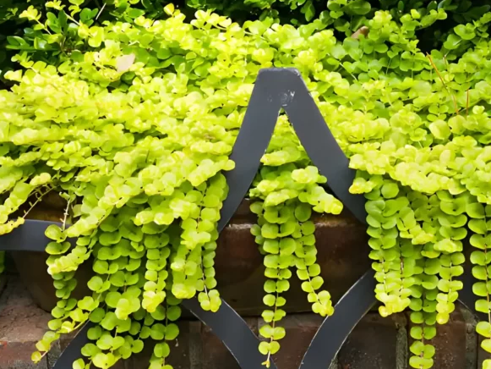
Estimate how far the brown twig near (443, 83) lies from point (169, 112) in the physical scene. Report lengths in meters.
0.304
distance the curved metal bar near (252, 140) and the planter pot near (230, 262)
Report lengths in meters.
0.128
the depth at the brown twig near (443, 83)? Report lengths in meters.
0.851
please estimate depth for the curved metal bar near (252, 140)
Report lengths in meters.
0.687
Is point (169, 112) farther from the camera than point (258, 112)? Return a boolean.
True
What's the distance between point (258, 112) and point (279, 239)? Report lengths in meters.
0.125
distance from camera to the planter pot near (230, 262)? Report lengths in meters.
0.739
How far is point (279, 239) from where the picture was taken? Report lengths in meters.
0.722
